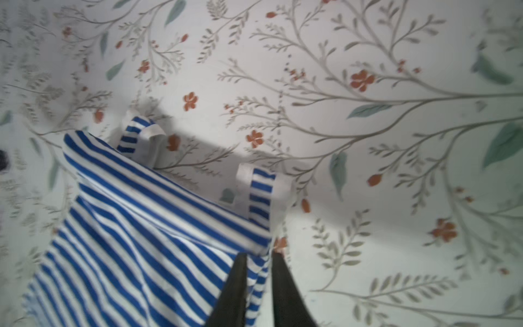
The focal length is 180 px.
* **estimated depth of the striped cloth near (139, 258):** 14 cm
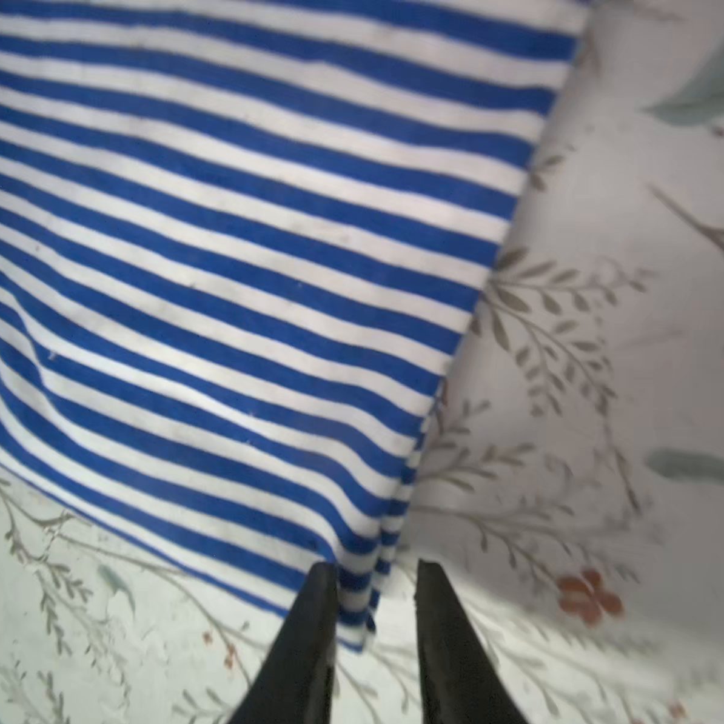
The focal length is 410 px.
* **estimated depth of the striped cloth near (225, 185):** 9 cm
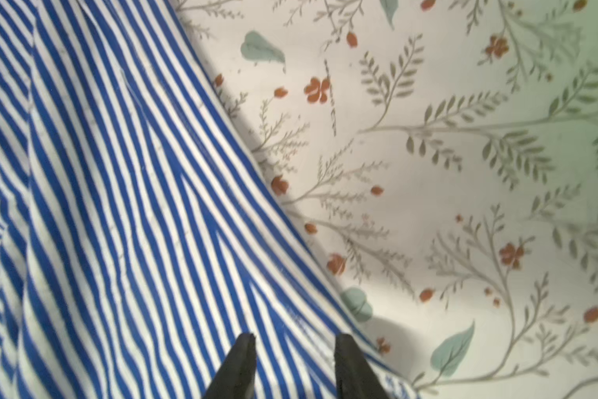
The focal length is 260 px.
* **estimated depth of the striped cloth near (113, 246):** 17 cm
